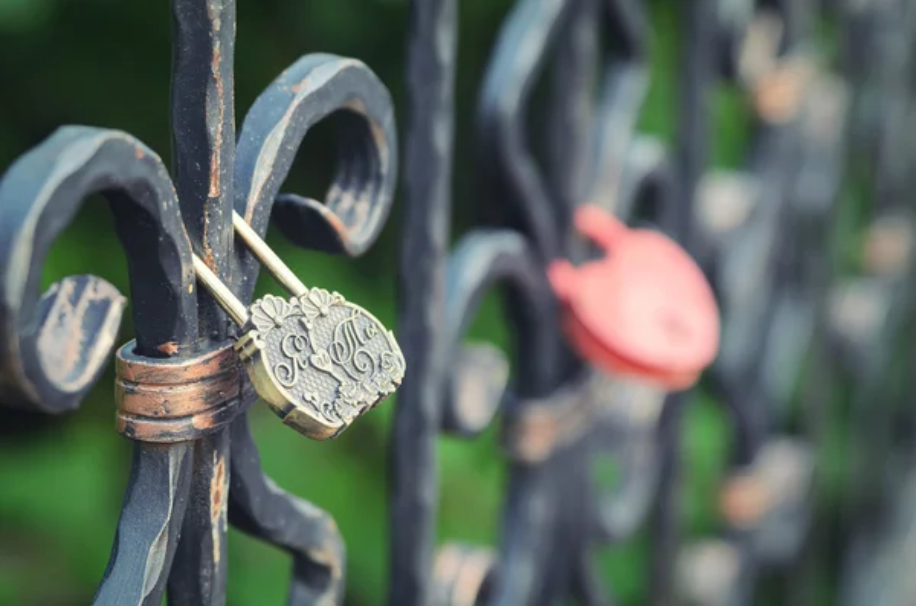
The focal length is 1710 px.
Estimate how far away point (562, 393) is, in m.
0.729
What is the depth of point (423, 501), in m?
0.608
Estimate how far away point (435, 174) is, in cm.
58.2
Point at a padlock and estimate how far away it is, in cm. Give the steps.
Pixel: (309, 348)
Opposite edges: (194, 257), (371, 408)
Size in the image = √((371 − 194)² + (408 − 257)²) = 233 px
True size ≈ 6.3 cm
Distance = focal length × true size ÷ size in the image = 1710 × 6.3 ÷ 233 = 46.2 cm
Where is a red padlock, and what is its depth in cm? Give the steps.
Pixel: (637, 304)
Opposite edges: (574, 217), (699, 373)
Size in the image = √((699 − 574)² + (373 − 217)²) = 200 px
True size ≈ 8.1 cm
Distance = focal length × true size ÷ size in the image = 1710 × 8.1 ÷ 200 = 69.3 cm
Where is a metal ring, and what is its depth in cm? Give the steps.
Pixel: (179, 394)
Opposite edges: (116, 400), (252, 388)
Size in the image = √((252 − 116)² + (400 − 388)²) = 137 px
True size ≈ 3.7 cm
Distance = focal length × true size ÷ size in the image = 1710 × 3.7 ÷ 137 = 46.2 cm
